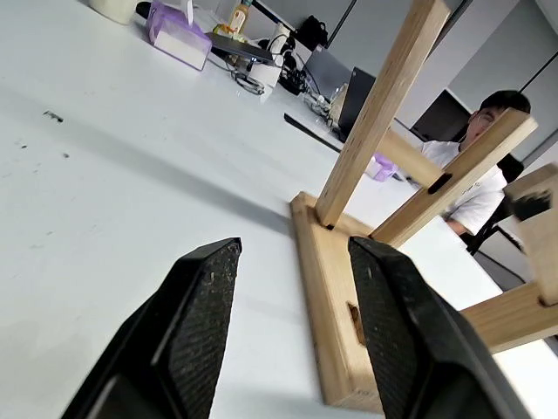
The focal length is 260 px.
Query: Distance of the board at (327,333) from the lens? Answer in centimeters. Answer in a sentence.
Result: In this image, the depth of the board at (327,333) is roughly 18.4 cm.
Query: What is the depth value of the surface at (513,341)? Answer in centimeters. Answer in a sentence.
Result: The distance from the camera to the surface at (513,341) is 18.8 cm.
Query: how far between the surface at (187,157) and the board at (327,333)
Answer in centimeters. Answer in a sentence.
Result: In the real scene, the surface at (187,157) and the board at (327,333) are separated by 21.9 cm, point to point.
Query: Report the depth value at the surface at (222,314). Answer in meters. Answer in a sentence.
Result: The estimated depth of the surface at (222,314) from the camera is 0.082 m.
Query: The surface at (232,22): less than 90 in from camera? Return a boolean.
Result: true
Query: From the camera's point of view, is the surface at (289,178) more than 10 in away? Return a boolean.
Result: true
